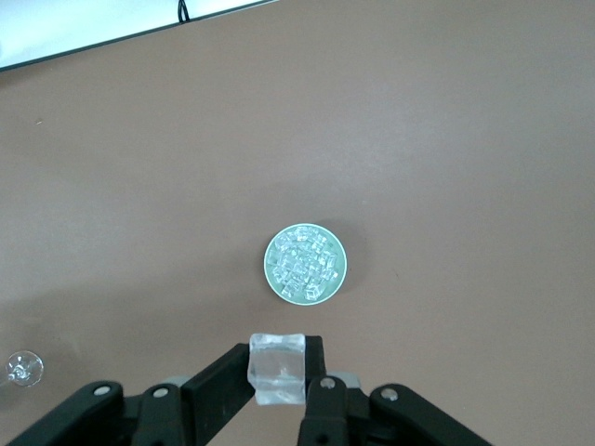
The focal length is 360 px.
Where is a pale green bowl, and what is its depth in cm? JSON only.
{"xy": [306, 265], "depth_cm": 60.3}
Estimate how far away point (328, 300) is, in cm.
63.9
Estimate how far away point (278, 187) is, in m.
0.63
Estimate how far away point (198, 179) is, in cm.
63.4
